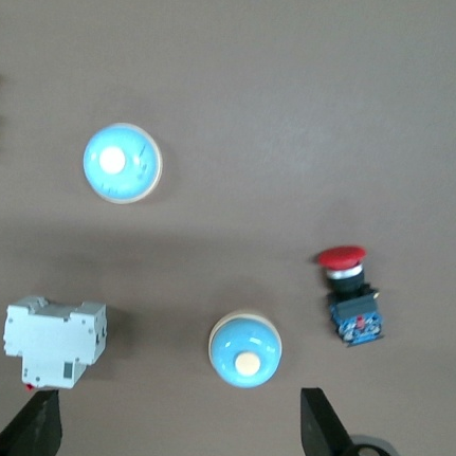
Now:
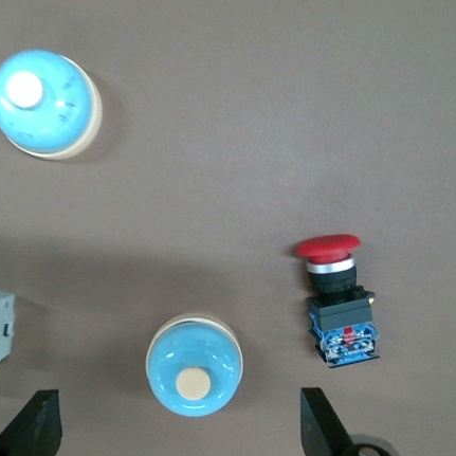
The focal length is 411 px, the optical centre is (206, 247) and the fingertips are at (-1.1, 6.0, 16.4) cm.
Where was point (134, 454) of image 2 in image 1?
[204, 417]
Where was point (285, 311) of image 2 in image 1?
[311, 305]
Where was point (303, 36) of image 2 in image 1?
[312, 93]
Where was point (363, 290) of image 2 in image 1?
[370, 287]
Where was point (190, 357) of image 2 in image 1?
[242, 345]
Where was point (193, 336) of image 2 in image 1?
[243, 329]
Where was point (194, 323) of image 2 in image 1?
[243, 319]
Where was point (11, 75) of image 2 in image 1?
[102, 150]
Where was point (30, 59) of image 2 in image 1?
[113, 135]
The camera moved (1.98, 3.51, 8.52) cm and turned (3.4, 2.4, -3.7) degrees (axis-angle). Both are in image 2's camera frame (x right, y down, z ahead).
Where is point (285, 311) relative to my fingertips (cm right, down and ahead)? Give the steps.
In image 1: (311, 305)
Lens distortion: small
With the camera's turn undone = (311, 305) rotated by (-3.4, -2.4, 3.7) degrees = (289, 336)
Parallax in y = 336 − 311 = 25 px
Pixels from centre = 336 − 247 = 89 px
Depth = (focal length × move down − pixels from centre × move ahead) / parallax = (411 × 3.51 − 89 × 8.52) / 25 = (1442.61 − 758.28) / 25 = 684.33 / 25 = 27.4 cm
Right of the camera = (x − centre x) × depth / focal length = (285 − 206) × 27.4 / 411 = 5.3 cm
Down from the camera = (y − centre y) × depth / focal length = (311 − 247) × 27.4 / 411 = 4.3 cm
Offset = (right, down, depth) − fingertips = (5.3, 4.3, 27.4) − (-1.1, 6.0, 16.4) = (6.4, -1.7, 11.0) cm
If I closed now, would that point be between the fingertips? no
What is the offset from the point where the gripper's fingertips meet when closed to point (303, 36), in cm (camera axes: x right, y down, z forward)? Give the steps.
In image 1: (312, 93)
Lens distortion: small
With the camera's turn undone = (312, 93) rotated by (-3.4, -2.4, 3.7) degrees = (301, 128)
Parallax in y = 128 − 36 = 92 px
Pixels from centre = 128 − 247 = -119 px
Depth = (focal length × move down − pixels from centre × move ahead) / parallax = (411 × 3.51 − (-119) × 8.52) / 92 = (1442.61 − (-1013.88)) / 92 = 2456.49 / 92 = 26.7 cm
Right of the camera = (x − centre x) × depth / focal length = (303 − 206) × 26.7 / 411 = 6.3 cm
Down from the camera = (y − centre y) × depth / focal length = (36 − 247) × 26.7 / 411 = -13.7 cm
Offset = (right, down, depth) − fingertips = (6.3, -13.7, 26.7) − (-1.1, 6.0, 16.4) = (7.4, -19.7, 10.3) cm
If I closed now, would that point be between the fingertips? no
